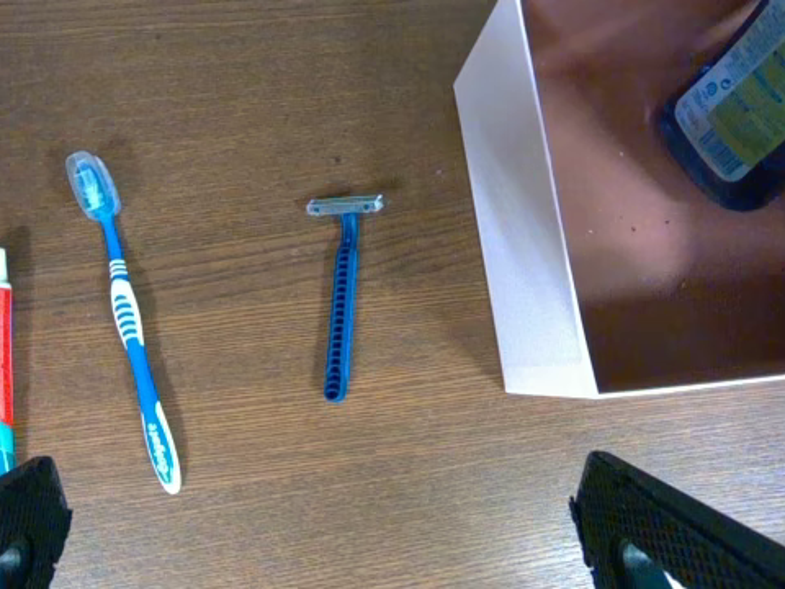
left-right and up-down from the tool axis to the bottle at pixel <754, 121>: right: 8.5in and up: 1.4in
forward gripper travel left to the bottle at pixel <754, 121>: 8.1in
